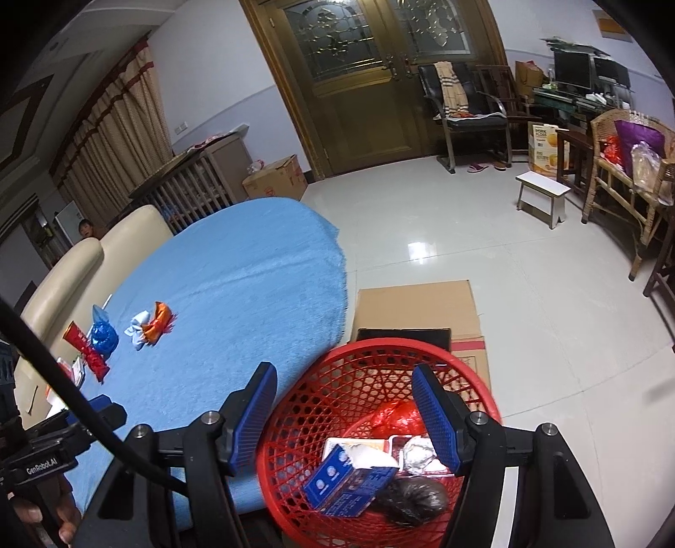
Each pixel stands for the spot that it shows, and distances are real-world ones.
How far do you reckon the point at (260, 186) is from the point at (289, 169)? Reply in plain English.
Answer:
The straight-line distance between the point at (260, 186) and the point at (289, 169) is 0.30 m.
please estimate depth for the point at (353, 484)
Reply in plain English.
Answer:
The point at (353, 484) appears at a camera distance of 0.22 m.
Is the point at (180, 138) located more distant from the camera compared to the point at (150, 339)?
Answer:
yes
